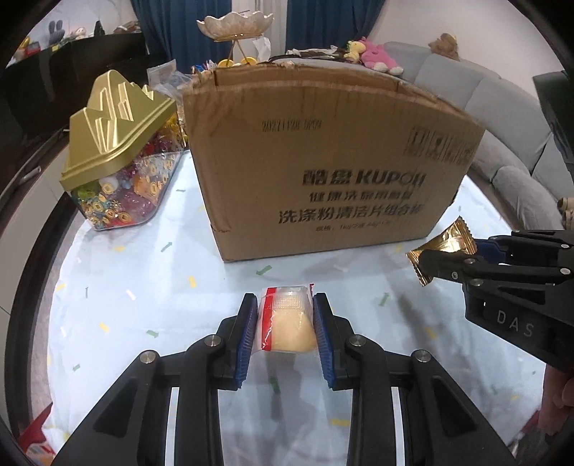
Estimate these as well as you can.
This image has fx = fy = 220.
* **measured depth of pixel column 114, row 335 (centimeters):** 14.8
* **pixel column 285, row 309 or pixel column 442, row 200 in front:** pixel column 285, row 309
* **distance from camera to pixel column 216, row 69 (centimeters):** 17.3
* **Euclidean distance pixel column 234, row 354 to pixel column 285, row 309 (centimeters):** 4.6
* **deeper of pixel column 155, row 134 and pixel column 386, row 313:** pixel column 155, row 134
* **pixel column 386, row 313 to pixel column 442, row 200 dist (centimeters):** 12.2
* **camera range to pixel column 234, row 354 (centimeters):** 7.1
